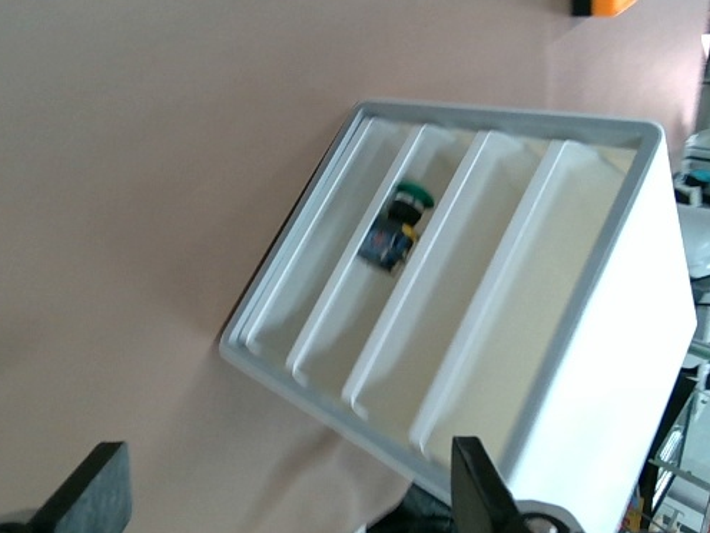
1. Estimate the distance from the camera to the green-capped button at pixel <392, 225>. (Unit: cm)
48.1 cm
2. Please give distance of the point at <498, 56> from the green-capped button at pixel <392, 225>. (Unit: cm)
37.0 cm
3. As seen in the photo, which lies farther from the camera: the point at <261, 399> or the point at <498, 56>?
the point at <498, 56>
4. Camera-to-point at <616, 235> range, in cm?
36.8 cm
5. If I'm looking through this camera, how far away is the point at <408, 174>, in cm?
50.3 cm
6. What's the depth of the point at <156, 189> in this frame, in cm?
42.8 cm
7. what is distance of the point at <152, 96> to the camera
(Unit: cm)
40.4 cm
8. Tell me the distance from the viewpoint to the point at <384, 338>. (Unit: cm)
43.3 cm
